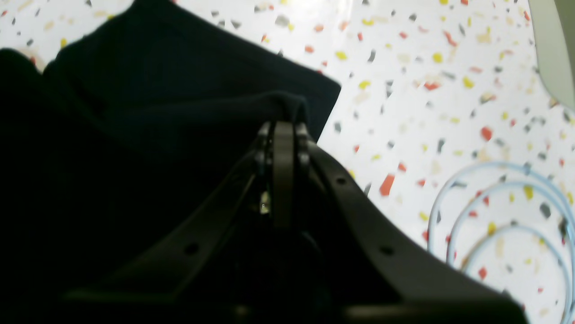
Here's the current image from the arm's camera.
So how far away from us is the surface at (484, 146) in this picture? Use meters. About 0.221 meters.
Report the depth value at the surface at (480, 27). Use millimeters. Somewhere near 257 millimeters.
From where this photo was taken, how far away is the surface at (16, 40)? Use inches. 7.4 inches from the camera.
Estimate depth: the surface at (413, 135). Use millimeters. The depth is 214 millimeters.
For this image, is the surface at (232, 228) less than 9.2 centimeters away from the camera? Yes
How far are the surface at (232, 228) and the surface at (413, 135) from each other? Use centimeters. roughly 19.7 centimeters
